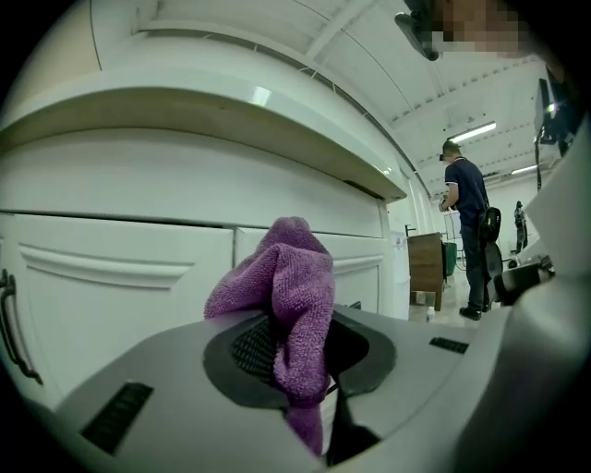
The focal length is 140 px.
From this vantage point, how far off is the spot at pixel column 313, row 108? 1000 millimetres
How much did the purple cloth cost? Can't tell from the photo.
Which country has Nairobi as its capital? Kenya.
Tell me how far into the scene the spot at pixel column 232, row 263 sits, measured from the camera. 111 millimetres
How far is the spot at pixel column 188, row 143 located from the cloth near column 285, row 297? 158 millimetres
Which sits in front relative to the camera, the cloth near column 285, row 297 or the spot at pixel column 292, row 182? the cloth near column 285, row 297
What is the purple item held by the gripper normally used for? It is a cloth, normally used for wiping and cleaning surfaces.
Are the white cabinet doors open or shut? The white cabinet doors are shut.
